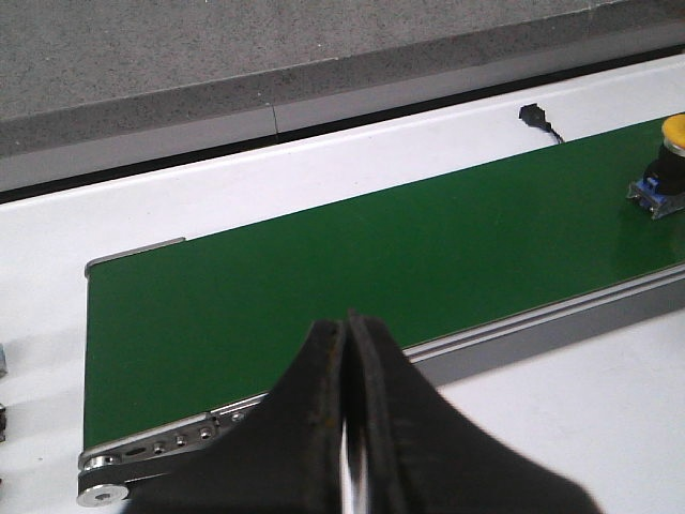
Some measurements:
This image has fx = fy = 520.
The range from the camera to the spot at pixel (398,256) is 40.0 cm.
The distance from the camera to the spot at pixel (180,372) is 34.7 cm.
The spot at pixel (360,285) has a depth from the camera of 38.5 cm.
